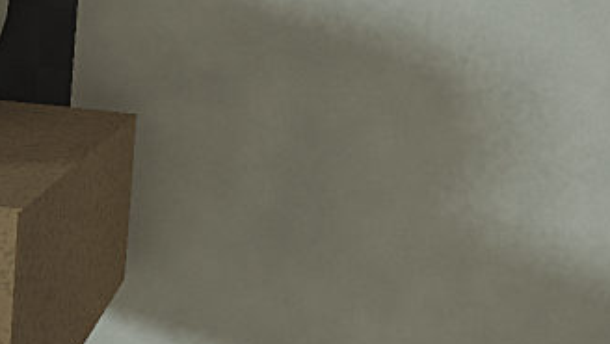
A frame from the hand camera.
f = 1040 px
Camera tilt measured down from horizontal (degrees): 78
